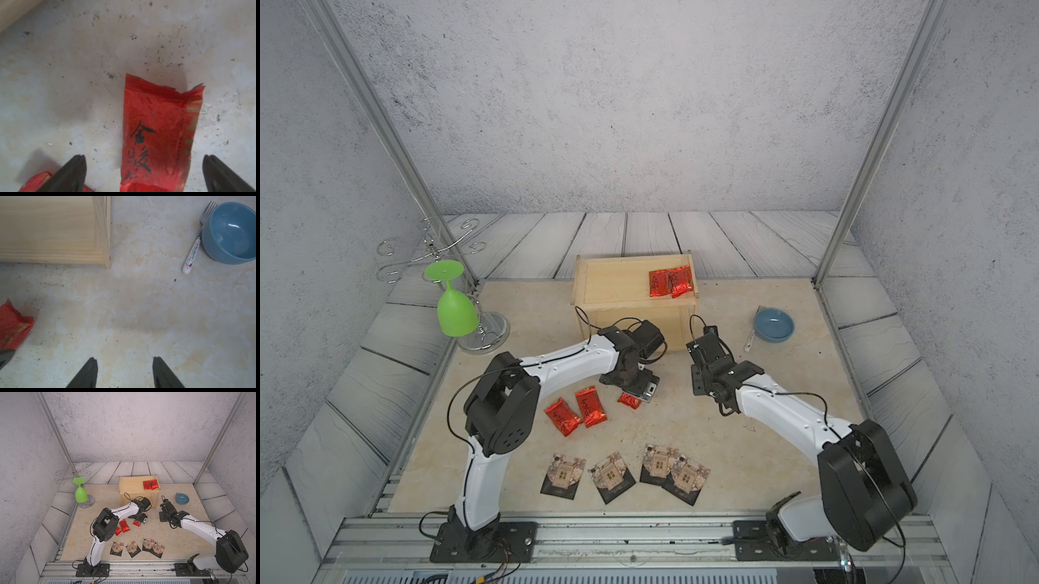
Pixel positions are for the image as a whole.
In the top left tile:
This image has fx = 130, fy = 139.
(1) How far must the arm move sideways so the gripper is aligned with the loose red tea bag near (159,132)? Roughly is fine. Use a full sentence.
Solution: Centering the tool tip on the loose red tea bag near (159,132) calls for a sideways translation of 1 cm right.
